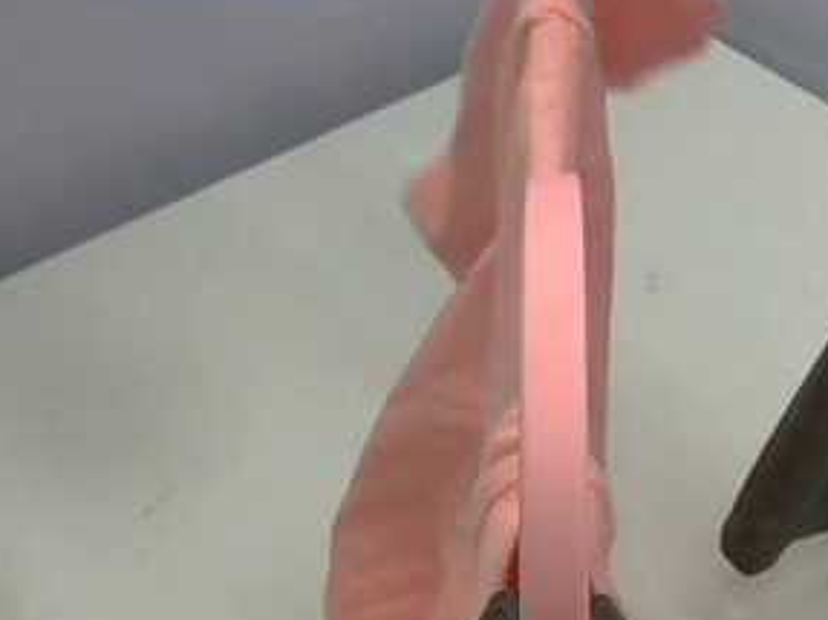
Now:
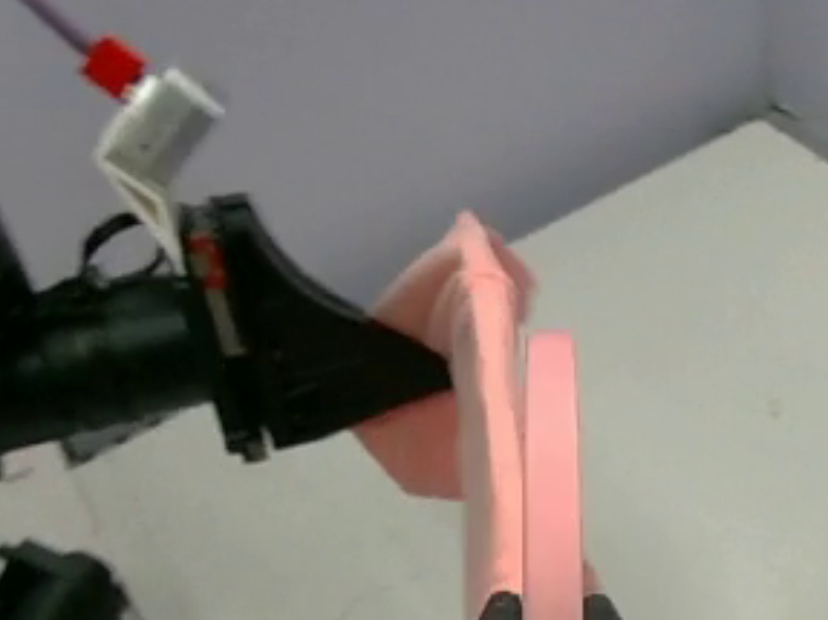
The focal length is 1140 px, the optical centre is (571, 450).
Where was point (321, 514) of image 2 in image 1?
[130, 397]
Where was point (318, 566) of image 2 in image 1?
[124, 453]
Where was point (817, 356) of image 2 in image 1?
[700, 227]
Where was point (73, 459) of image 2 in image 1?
out of view
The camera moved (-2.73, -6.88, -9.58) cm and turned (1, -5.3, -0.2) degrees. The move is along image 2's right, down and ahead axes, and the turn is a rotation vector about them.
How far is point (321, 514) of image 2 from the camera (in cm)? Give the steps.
Match in image 1: (130, 397)
Lens distortion: small
Without the rotation = (130, 397) rotated by (-1, 5.3, 0.2) degrees = (248, 417)
Disparity in y = 417 − 514 = -97 px
Pixels from centre = 417 − 450 = -33 px
Depth = (focal length × move down − pixels from centre × move ahead) ÷ disparity = (1140 × (-6.88) − (-33) × (-9.58)) ÷ (-97) = (-7843.2 − 316.14) ÷ (-97) = -8159.34 ÷ (-97) = 84.1 cm
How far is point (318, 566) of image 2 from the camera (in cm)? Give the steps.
Match in image 1: (124, 453)
Lens distortion: small
Without the rotation = (124, 453) rotated by (-1, 5.3, 0.2) degrees = (242, 471)
Disparity in y = 471 − 566 = -95 px
Pixels from centre = 471 − 450 = 21 px
Depth = (focal length × move down − pixels from centre × move ahead) ÷ disparity = (1140 × (-6.88) − 21 × (-9.58)) ÷ (-95) = (-7843.2 − (-201.18)) ÷ (-95) = -7642.02 ÷ (-95) = 80.4 cm
